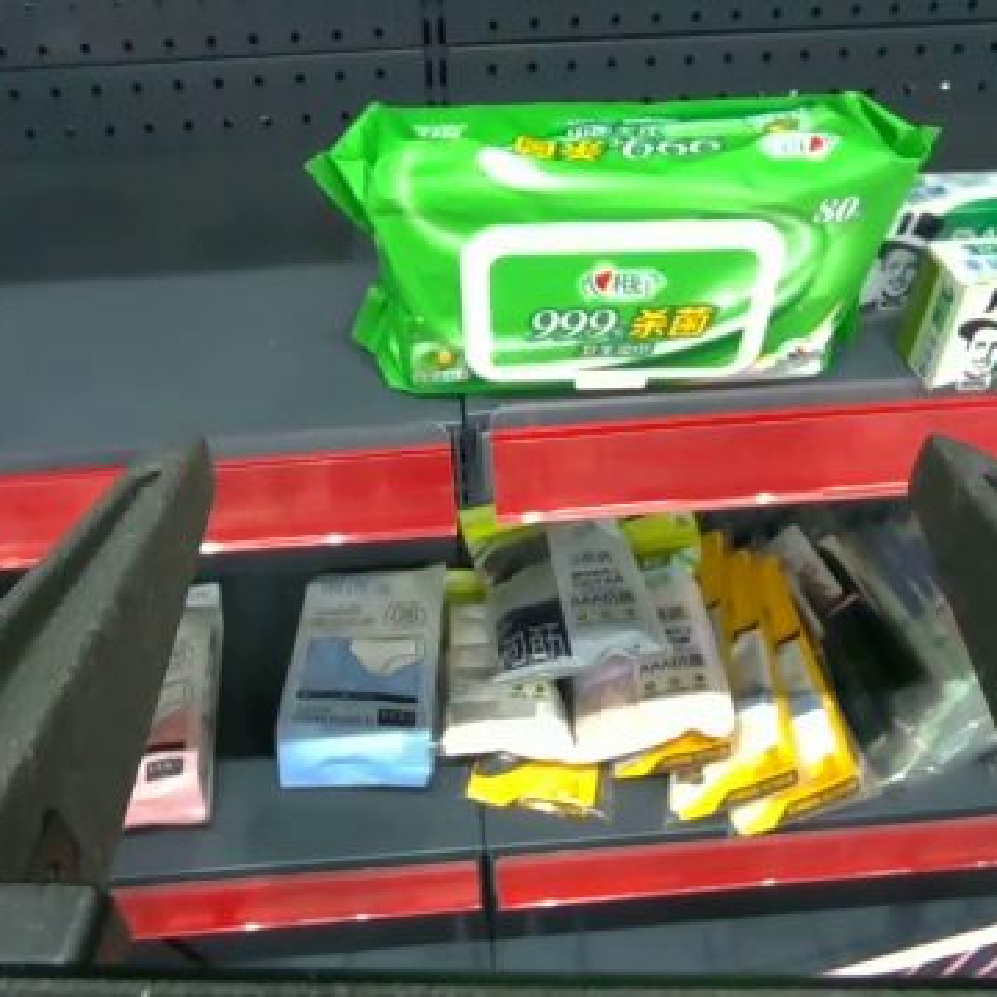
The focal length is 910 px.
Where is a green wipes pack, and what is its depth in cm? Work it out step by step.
Pixel: (607, 236)
Endpoints: (377, 250), (881, 238)
Size in the image = sqrt((881 - 377)^2 + (250 - 238)^2) = 504 px
Real size ≈ 15.4 cm
Distance from the camera = focal length * real size / size in the image = 910 * 15.4 / 504 = 27.8 cm
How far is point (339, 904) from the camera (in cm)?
66.0
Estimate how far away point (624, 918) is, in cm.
67.1
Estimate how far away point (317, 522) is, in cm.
33.5
